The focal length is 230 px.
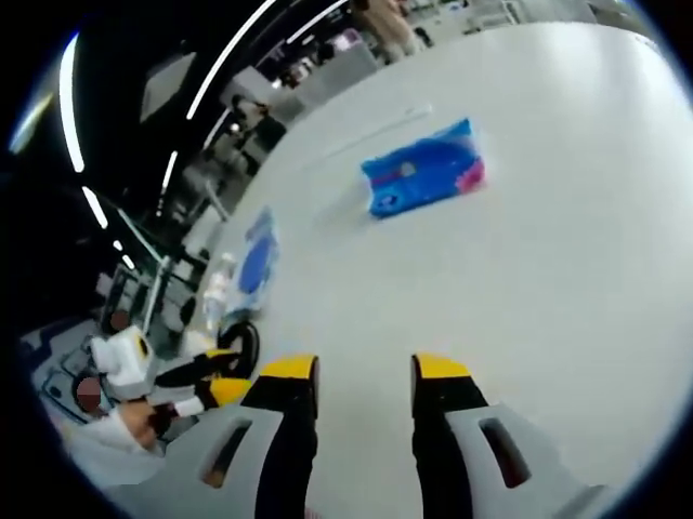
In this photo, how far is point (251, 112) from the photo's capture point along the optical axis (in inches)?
108.83

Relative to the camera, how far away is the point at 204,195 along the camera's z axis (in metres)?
3.909

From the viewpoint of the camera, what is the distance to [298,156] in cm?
57.7

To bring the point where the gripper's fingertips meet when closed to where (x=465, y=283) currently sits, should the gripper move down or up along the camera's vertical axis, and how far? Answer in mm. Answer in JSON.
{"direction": "up", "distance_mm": 34}

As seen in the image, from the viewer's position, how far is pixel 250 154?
360.3 centimetres

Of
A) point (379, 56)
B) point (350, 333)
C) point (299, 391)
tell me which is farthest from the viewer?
point (379, 56)

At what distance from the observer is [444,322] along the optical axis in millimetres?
147

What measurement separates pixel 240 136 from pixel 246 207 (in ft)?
12.876

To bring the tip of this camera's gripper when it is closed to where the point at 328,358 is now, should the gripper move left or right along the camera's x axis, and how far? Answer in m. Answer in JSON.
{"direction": "left", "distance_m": 0.039}

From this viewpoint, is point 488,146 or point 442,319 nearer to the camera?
point 442,319

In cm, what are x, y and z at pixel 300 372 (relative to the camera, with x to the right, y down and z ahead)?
(-2.4, 4.8, 8.2)

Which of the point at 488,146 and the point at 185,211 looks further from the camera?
the point at 185,211

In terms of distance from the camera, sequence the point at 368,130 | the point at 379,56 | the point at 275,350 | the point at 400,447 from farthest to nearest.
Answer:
the point at 379,56, the point at 368,130, the point at 275,350, the point at 400,447

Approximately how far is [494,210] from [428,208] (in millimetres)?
64

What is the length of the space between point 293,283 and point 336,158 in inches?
9.93

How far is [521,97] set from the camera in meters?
0.196

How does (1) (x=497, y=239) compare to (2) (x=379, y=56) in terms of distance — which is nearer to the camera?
(1) (x=497, y=239)

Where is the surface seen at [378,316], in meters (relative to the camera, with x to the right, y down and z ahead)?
(0.015, 0.051, 0.183)

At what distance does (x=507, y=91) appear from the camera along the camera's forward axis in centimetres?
21.7

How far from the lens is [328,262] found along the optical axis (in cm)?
25.7

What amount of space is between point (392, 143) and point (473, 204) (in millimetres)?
186

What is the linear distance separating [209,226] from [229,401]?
2.091 m

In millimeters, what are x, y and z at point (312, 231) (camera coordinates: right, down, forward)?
(-66, -30, 314)

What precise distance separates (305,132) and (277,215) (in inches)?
17.45

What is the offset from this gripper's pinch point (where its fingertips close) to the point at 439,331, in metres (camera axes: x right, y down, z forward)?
(0.044, -0.001, 0.018)

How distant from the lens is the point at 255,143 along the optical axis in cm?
341.9

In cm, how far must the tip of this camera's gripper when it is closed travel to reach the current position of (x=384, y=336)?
4.3
